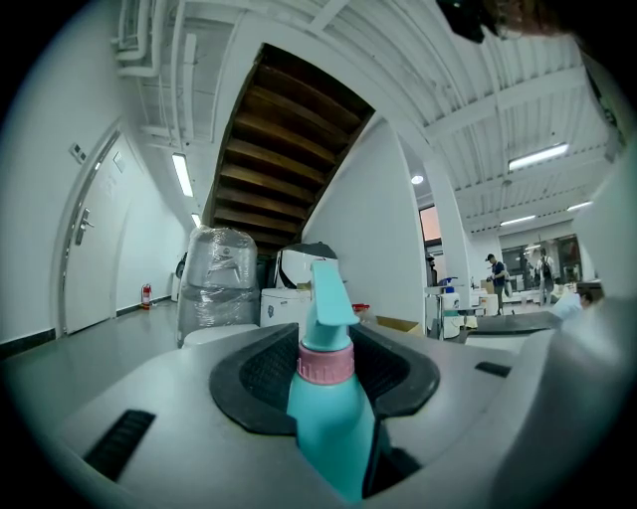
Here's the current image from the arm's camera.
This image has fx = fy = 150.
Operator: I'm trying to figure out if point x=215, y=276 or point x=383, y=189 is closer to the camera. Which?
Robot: Point x=215, y=276.
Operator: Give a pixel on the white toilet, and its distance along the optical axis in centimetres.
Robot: No white toilet in this image.
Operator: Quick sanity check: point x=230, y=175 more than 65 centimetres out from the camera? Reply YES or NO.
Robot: YES.
